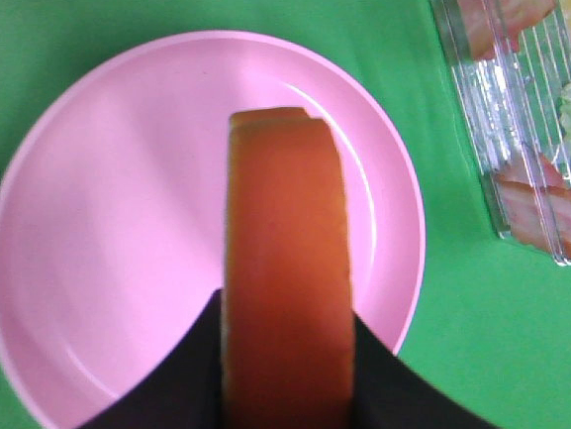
the spot at pixel [8, 312] z distance from camera: 196 mm.
the spot at pixel [102, 398] depth value: 224 mm.
depth of the spot at pixel [341, 90]: 252 mm.
